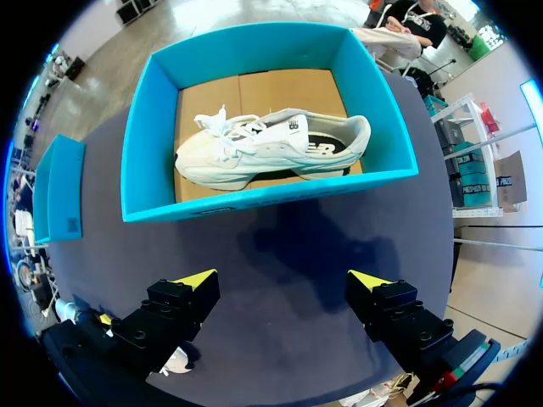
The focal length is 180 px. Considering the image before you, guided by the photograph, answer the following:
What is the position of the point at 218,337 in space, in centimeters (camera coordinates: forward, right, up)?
(28.4, -13.6, -27.1)

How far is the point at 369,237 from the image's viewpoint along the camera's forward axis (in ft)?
1.021

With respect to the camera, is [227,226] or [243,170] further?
[227,226]

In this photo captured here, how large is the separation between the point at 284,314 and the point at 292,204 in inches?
8.12

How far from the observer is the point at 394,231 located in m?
0.315

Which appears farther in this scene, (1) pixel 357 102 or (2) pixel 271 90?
(2) pixel 271 90

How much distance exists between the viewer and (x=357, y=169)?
317 millimetres

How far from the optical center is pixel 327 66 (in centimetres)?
30.6

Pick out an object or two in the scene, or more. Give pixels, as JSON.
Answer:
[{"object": "white lace-up sneaker", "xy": [271, 144]}]

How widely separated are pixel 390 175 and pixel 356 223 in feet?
0.495

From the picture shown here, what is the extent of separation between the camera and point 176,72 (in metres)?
0.232

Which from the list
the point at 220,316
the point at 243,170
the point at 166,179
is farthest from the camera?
the point at 220,316

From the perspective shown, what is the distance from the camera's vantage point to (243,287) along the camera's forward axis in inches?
11.53

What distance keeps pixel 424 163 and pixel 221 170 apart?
0.450 meters

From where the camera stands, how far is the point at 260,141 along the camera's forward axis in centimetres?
20.6

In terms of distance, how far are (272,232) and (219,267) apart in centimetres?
11.6

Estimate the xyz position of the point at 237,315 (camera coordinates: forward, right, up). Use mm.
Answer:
(290, -88, -203)

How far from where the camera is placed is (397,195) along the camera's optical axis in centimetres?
31.9
